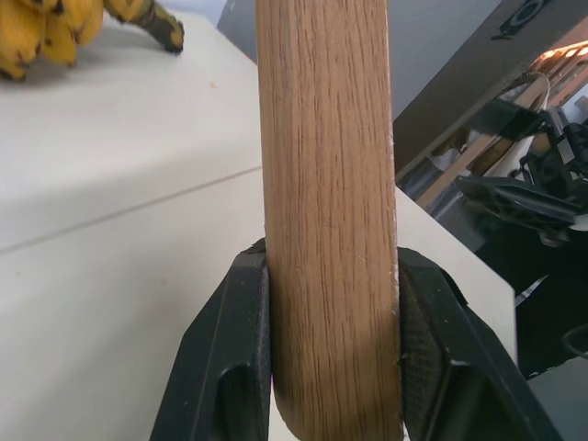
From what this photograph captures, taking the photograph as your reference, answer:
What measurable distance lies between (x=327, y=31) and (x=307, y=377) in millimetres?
77

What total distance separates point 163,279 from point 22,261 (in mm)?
83

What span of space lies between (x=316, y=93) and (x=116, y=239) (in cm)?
22.4

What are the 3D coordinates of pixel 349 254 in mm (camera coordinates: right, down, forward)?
(12, 7, 76)

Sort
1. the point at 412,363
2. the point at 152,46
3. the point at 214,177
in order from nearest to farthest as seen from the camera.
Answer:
1. the point at 412,363
2. the point at 214,177
3. the point at 152,46

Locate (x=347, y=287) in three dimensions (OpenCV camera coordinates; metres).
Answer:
(0.011, 0.014, 0.075)

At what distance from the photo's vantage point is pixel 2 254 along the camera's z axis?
0.207 metres

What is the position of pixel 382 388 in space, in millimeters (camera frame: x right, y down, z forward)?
(18, 35, 74)

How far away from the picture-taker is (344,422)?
74 mm

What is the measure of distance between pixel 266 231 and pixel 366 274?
27 mm

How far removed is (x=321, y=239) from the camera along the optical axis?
3.02 inches

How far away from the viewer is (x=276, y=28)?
0.282ft

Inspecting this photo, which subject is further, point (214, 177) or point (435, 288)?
point (214, 177)

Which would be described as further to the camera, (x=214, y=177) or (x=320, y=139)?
(x=214, y=177)

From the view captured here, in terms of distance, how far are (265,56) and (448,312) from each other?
72 millimetres

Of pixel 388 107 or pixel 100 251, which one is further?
pixel 100 251

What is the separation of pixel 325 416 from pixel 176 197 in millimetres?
277

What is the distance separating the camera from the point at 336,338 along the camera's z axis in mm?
75

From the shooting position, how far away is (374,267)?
0.250ft

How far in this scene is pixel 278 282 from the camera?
81 millimetres

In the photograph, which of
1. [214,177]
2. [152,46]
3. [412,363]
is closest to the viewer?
[412,363]

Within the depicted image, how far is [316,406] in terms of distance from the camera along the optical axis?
0.246 feet

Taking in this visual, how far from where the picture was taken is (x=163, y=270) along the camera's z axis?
261 mm
